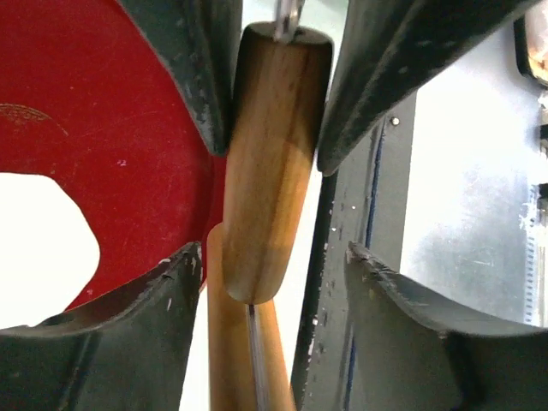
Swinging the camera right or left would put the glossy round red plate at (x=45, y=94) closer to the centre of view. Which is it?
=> left
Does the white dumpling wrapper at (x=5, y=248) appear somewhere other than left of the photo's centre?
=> no
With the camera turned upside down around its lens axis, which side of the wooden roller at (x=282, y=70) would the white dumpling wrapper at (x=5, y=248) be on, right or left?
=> right
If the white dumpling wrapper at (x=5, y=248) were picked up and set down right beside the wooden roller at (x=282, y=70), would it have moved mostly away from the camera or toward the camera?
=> toward the camera
